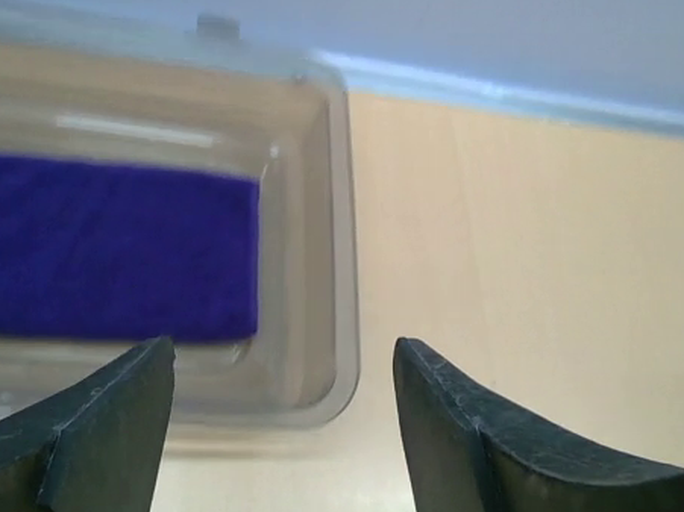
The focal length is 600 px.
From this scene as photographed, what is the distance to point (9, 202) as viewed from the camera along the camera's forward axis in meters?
0.433

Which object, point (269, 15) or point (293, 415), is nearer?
point (293, 415)

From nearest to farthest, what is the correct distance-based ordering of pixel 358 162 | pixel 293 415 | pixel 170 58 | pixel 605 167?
pixel 293 415 → pixel 170 58 → pixel 358 162 → pixel 605 167

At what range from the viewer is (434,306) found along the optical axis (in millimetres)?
517

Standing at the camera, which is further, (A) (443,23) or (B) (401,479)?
(A) (443,23)

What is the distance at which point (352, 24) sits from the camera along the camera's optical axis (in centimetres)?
59.0

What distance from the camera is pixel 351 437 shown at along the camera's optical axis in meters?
0.444

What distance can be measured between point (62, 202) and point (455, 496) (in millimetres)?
428

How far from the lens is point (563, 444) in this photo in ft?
0.267

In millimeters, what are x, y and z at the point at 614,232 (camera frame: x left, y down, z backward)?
(-275, -23, -616)

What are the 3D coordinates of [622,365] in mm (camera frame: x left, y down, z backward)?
(-251, 99, -541)

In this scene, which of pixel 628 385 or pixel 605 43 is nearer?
pixel 628 385

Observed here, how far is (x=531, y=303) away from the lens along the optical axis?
1.790ft

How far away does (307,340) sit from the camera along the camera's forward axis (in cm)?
46.8

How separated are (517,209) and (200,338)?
33.7 centimetres

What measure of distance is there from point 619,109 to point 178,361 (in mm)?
579

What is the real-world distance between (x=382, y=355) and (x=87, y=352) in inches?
8.97

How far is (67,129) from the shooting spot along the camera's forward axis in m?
0.499

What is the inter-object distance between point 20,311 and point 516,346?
1.302 feet

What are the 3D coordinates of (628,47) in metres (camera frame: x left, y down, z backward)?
(-0.295, -0.215, -0.637)

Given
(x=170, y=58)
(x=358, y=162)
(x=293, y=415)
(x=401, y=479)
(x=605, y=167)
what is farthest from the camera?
(x=605, y=167)

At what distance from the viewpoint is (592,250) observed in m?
0.596

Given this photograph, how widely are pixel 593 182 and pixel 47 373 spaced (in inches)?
21.75
